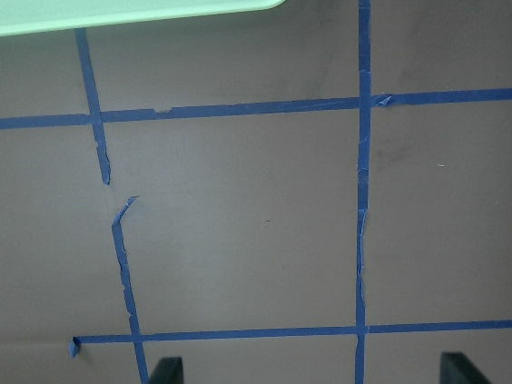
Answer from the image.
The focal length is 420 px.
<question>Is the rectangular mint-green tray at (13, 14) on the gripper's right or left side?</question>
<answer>left</answer>
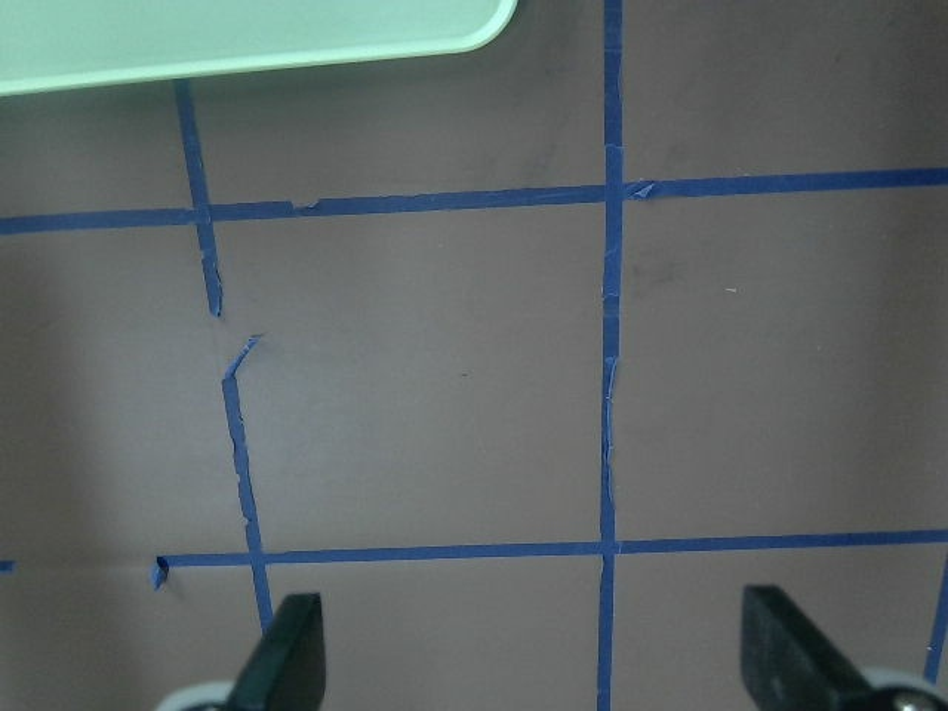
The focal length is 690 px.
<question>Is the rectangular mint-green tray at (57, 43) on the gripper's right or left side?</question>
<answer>left</answer>
